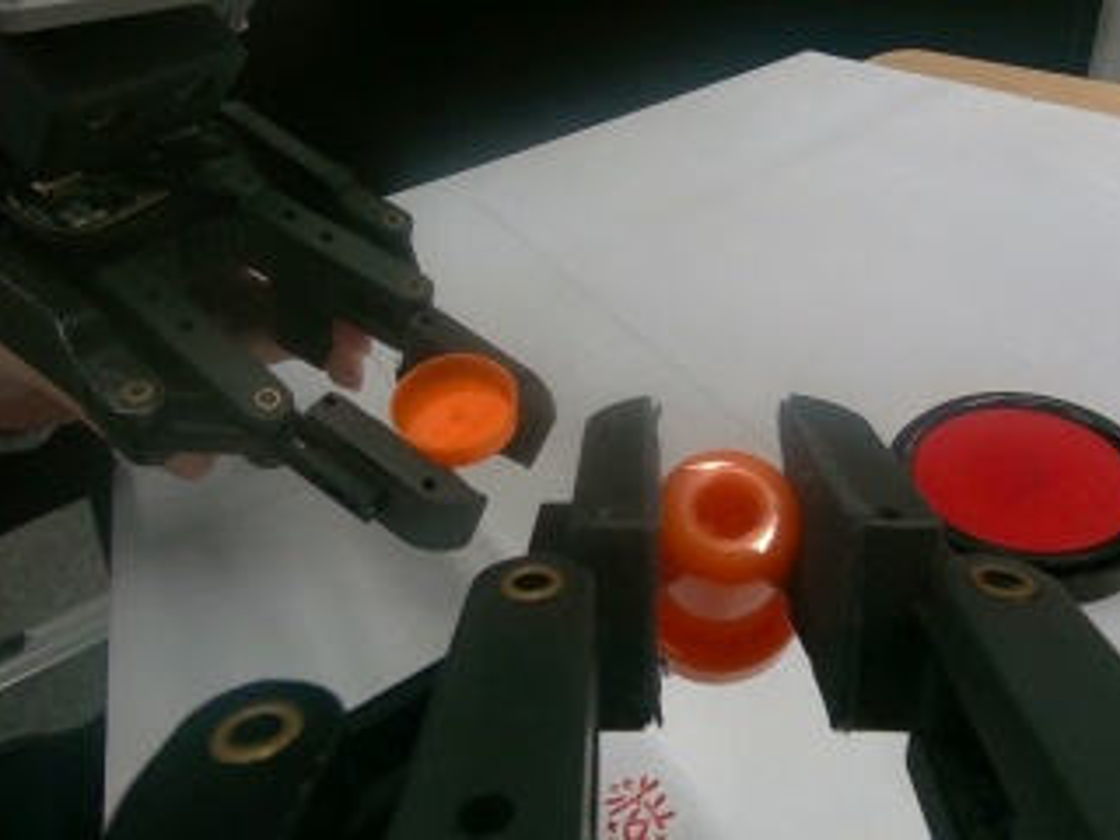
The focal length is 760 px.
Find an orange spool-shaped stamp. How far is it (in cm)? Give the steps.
Pixel: (729, 530)
Edges: (726, 681), (733, 454)
Apparent span = sqrt((733 - 726)**2 + (681 - 454)**2) = 227 px
Physical span ~ 2.8 cm
Distance from the camera = focal length * physical span / apparent span = 760 * 2.8 / 227 = 9.4 cm
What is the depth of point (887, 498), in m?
0.08
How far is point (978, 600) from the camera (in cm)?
6.7
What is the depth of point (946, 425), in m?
0.22
